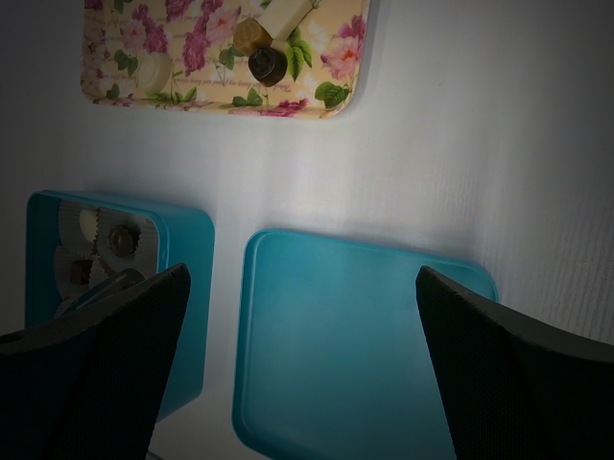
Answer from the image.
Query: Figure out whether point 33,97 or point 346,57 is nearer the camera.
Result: Point 346,57.
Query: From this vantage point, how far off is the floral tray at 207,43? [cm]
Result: 31.4 cm.
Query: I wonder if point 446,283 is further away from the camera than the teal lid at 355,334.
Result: No.
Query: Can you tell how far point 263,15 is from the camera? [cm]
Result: 27.0 cm.
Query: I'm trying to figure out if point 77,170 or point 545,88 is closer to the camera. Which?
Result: Point 545,88.
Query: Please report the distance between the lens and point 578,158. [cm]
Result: 20.8 cm.
